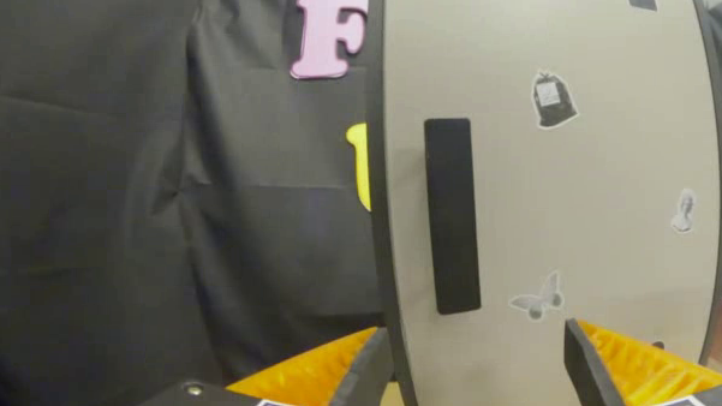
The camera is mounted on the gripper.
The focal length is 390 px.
> Estimate the camera's range to pixel <280, 257>.
1.19 meters.
> I'm checking: pixel <322, 263> further than 3 meters from the camera? Yes or no?
No.
> Please report the distance between the lens and pixel <298, 1>.
1.31 meters.
> Along the viewing direction, how far away is pixel <261, 81>?
1.26 meters.
> Quick one: depth of pixel <262, 112>?
1.25 meters.
> the depth at pixel <293, 186>?
1.21 meters.
